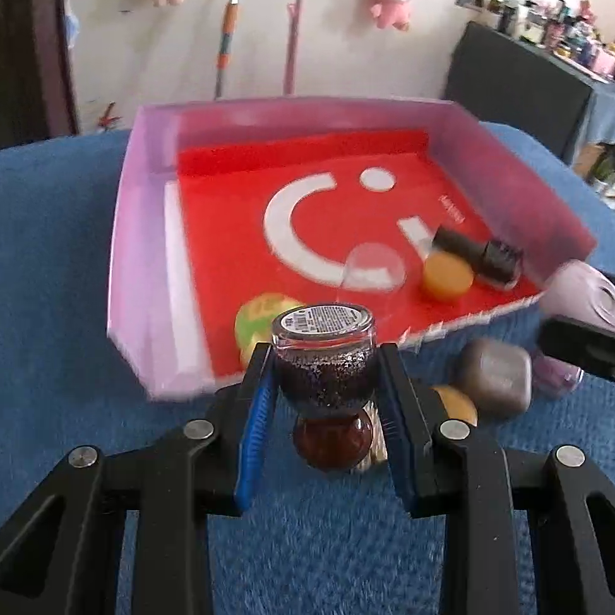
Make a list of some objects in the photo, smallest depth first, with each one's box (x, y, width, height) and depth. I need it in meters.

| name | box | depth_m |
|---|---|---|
| orange round object | [433, 385, 45, 41] | 0.192 |
| pink storage box | [107, 98, 488, 300] | 0.223 |
| orange round object | [422, 251, 52, 51] | 0.261 |

